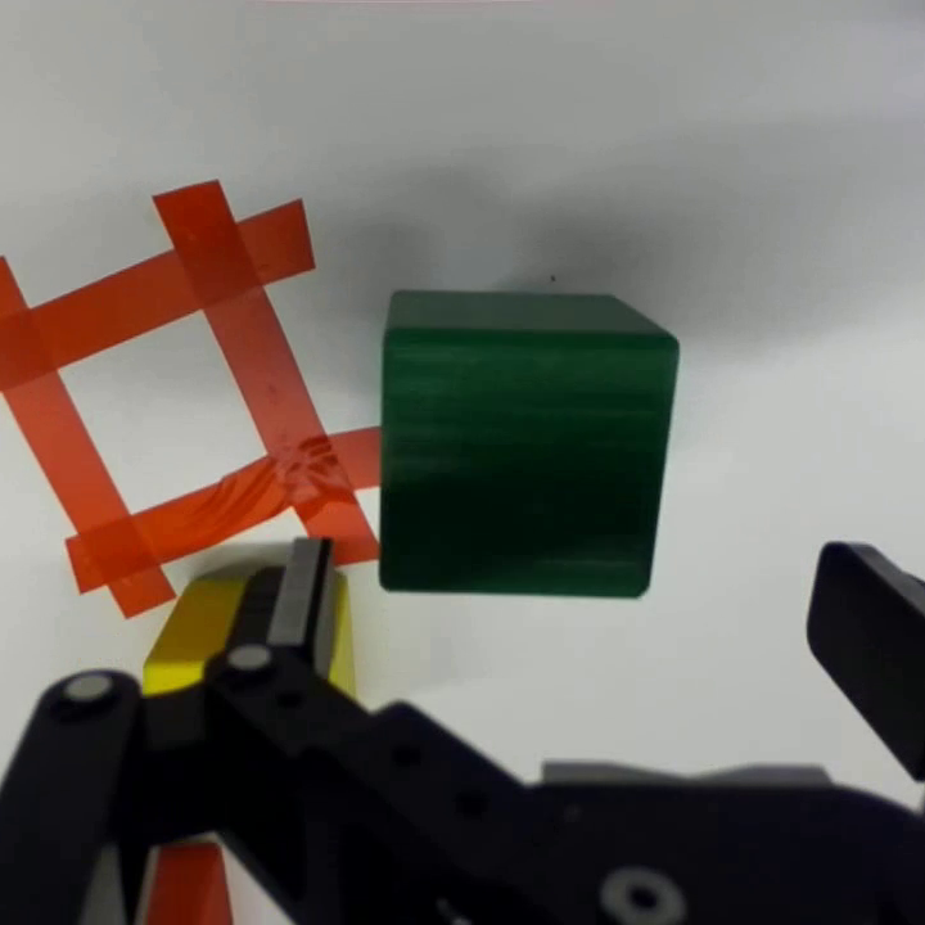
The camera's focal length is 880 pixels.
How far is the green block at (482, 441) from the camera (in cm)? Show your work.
Actual span: about 5.1 cm
Edges: (382, 439), (666, 447)
Span in pixels = sqrt((666 - 382)^2 + (447 - 439)^2) = 284 px
Depth = focal length * actual span / span in pixels = 880 * 5.1 / 284 = 15.8 cm
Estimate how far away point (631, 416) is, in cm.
15.6
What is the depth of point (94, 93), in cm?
22.6
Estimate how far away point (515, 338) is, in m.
0.155
